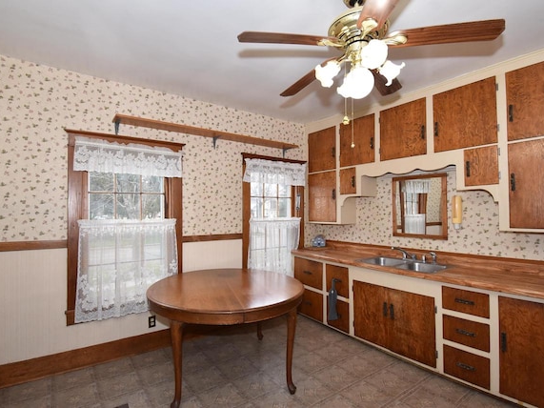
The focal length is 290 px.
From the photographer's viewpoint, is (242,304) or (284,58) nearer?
(242,304)

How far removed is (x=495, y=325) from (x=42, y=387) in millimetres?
3366

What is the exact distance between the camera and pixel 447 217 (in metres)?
2.90

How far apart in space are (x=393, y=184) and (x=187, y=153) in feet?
7.58

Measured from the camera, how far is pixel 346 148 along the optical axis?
3.45 meters

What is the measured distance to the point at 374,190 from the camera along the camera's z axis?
3470 mm

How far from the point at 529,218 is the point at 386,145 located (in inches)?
51.9

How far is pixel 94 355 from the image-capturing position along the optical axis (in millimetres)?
2480

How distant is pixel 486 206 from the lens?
2620mm

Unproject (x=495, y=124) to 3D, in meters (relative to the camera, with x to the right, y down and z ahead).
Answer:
(1.76, -0.63, 2.33)

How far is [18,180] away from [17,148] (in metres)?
0.26

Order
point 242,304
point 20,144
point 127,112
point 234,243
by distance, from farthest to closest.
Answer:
point 234,243, point 127,112, point 20,144, point 242,304

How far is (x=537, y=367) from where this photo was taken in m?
1.92

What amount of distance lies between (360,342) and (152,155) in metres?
2.78

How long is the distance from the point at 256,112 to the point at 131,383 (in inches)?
117

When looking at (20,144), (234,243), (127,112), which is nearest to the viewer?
(20,144)

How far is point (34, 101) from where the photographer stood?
2.28m

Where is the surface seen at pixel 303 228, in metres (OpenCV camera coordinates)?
(0.43, 0.33, 3.99)

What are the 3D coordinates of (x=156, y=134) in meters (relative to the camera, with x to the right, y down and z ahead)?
(-1.15, -0.69, 2.85)

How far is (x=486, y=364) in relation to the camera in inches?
83.4

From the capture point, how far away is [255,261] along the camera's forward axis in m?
3.50

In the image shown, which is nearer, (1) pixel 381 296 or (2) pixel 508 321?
(2) pixel 508 321

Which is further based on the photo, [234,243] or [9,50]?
[234,243]
